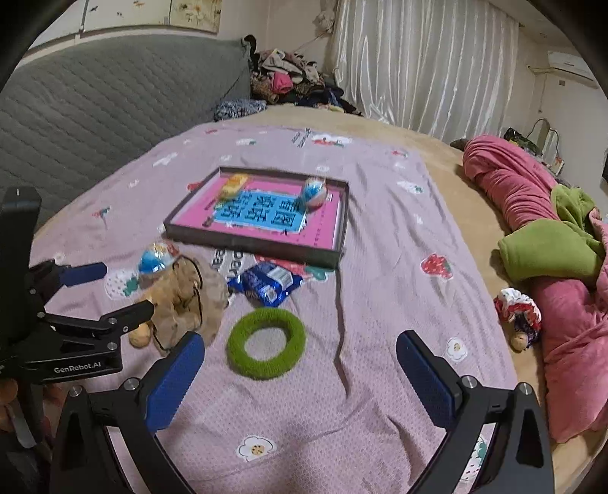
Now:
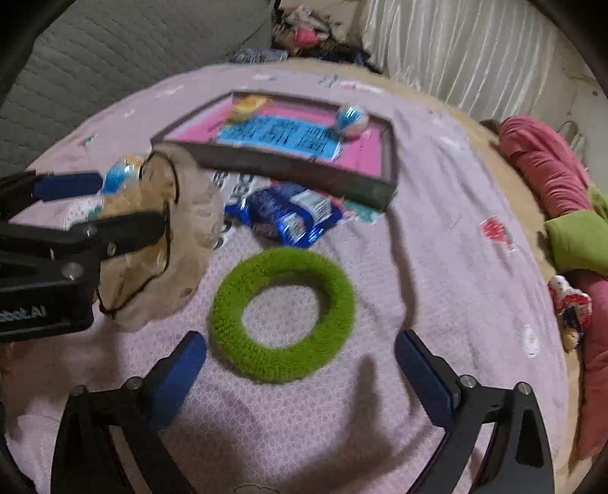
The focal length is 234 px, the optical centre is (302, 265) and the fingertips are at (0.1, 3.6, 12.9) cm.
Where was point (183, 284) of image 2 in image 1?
[210, 332]
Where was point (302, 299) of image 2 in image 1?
[276, 335]
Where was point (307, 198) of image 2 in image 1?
[277, 272]
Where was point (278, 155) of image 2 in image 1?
[259, 237]
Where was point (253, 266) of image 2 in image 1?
[248, 319]
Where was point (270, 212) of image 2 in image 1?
[255, 285]
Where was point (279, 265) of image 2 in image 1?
[262, 318]
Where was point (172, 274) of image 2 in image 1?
[204, 327]
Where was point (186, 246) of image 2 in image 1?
[208, 309]
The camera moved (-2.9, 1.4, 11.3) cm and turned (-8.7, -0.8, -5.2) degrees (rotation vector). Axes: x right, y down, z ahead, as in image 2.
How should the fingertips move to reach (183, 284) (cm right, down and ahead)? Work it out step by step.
In image 1: (210, 332)
Lens distortion: small
Without the rotation = (210, 332) rotated by (8.7, 0.8, 5.2) degrees = (212, 287)
Shift in x = 212 - 183 = 29 px
Pixels from centre = 212 - 302 = -90 px
Depth = (focal length * move right - pixels from centre * move ahead) / shift = (234 * (-2.9) - (-90) * 11.3) / 29 = (-678.6 - (-1017)) / 29 = 338.4 / 29 = 11.7 cm
Right of the camera ≈ -6.5 cm
Down from the camera ≈ 1.1 cm
From the fingertips = (right, down, depth) - fingertips = (-6.5, 1.1, 11.7) - (0.1, 3.6, 12.9) = (-6.6, -2.5, -1.2) cm
If I closed now, would that point be between the fingertips? no
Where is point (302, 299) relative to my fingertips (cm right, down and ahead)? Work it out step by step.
In image 1: (276, 335)
Lens distortion: too large to triangulate
Depth ≈ 14.2 cm
Right of the camera = (x - centre x) * depth / focal length = (302 - 302) * 14.2 / 234 = 0.0 cm
Down from the camera = (y - centre y) * depth / focal length = (299 - 265) * 14.2 / 234 = 2.1 cm
From the fingertips = (right, down, depth) - fingertips = (0.0, 2.1, 14.2) - (0.1, 3.6, 12.9) = (-0.1, -1.5, 1.3) cm
If I closed now, would that point be between the fingertips? no
